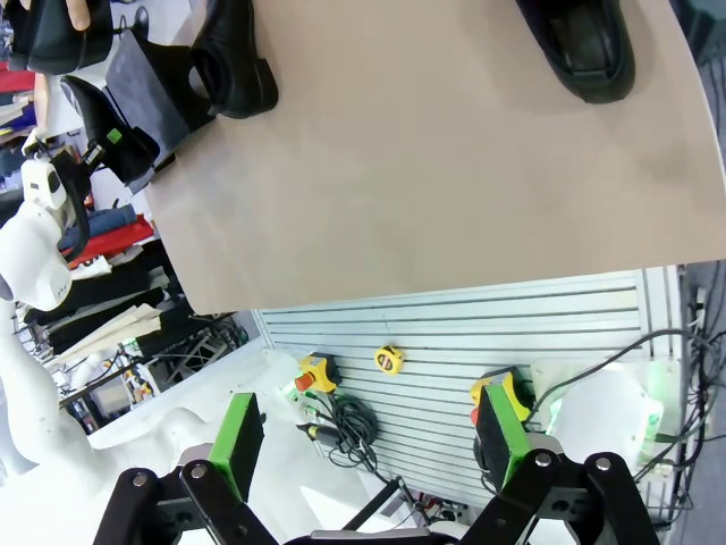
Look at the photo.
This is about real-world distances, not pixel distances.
Prompt: What's the spatial distance between point (17, 287) and point (582, 446)? Reply in plain English.
Response: Looks like 832 mm.

Prompt: Distance of point (149, 81) from the lens? Reply in plain English.
Response: Depth: 609 mm.

Prompt: Looking at this photo, what's the depth of point (582, 446)? Reply in plain English.
Response: The depth is 495 mm.

